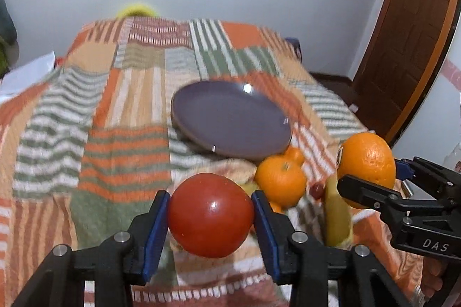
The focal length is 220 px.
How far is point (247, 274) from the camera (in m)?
0.175
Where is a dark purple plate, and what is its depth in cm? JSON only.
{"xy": [228, 118], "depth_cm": 34.5}
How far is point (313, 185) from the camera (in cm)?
26.8
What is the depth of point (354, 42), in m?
1.665
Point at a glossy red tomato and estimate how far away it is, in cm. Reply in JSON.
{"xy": [210, 211], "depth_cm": 9.5}
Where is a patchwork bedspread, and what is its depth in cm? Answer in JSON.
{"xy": [77, 156], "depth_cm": 23.7}
